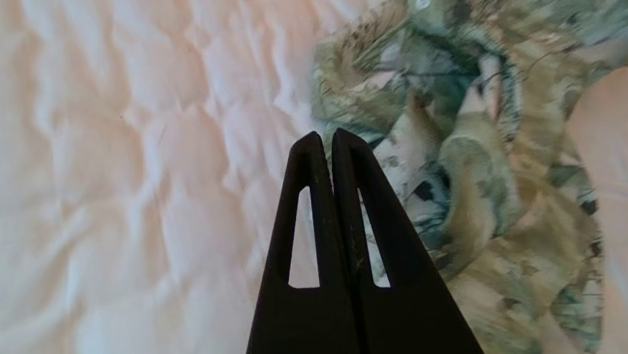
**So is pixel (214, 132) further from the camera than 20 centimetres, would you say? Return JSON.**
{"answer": true}

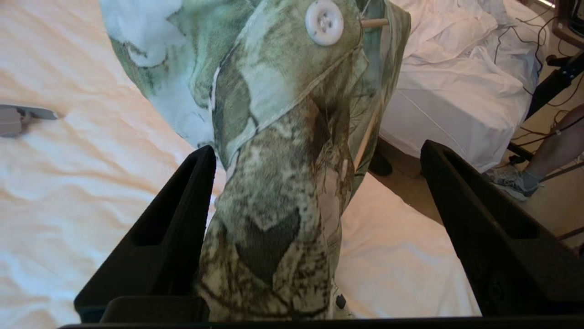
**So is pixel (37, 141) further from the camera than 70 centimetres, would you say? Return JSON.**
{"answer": false}

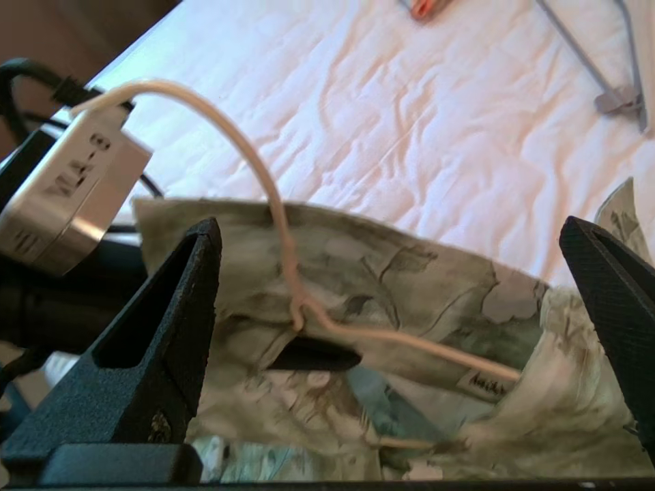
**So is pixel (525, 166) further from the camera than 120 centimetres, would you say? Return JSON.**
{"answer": false}

